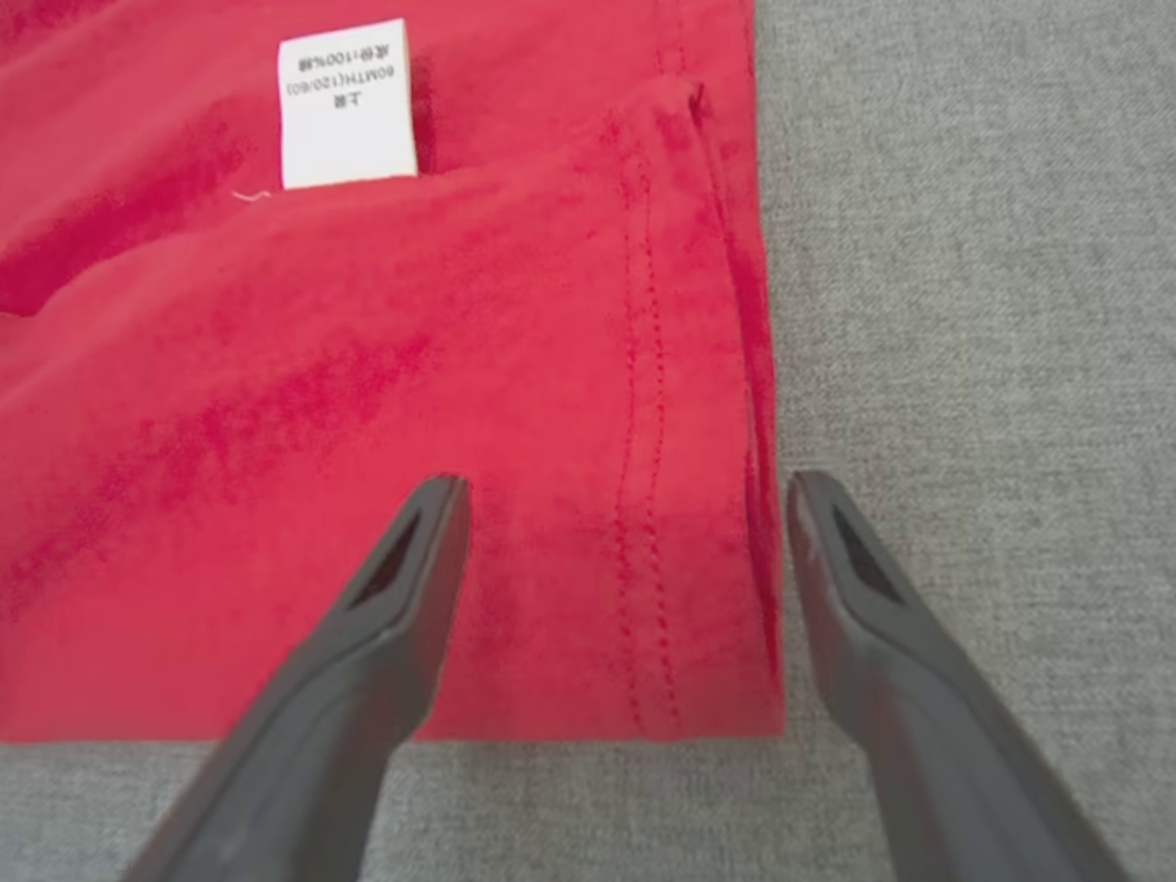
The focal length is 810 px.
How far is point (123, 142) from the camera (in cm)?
16.3
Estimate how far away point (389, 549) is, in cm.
9.1
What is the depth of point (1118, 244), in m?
0.128
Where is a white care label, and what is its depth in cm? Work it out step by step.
Pixel: (345, 82)
Opposite edges: (281, 111), (408, 97)
Size in the image = sqrt((408 - 281)^2 + (111 - 97)^2) = 128 px
Physical size: about 2.5 cm
Distance from the camera = focal length * physical size / size in the image = 810 * 2.5 / 128 = 15.8 cm
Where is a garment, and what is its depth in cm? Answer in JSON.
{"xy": [54, 379], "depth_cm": 12.8}
